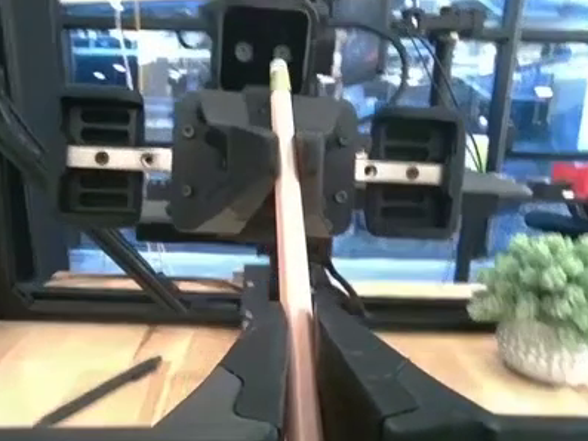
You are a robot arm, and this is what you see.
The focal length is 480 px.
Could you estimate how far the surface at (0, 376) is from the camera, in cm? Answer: 43.2 centimetres
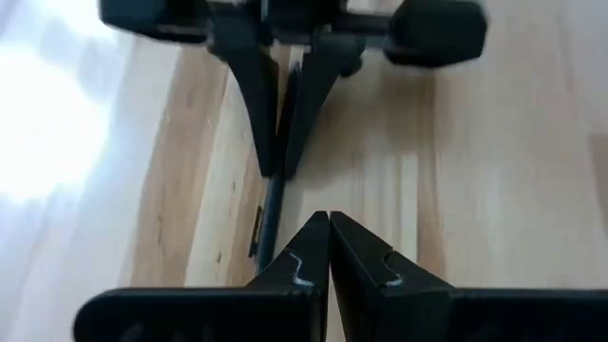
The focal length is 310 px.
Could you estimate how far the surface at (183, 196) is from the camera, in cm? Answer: 20.1 centimetres
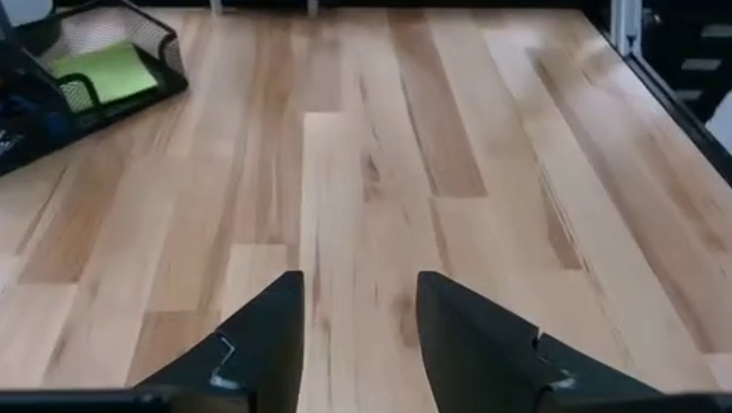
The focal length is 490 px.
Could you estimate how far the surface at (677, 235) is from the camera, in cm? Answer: 34.3 centimetres
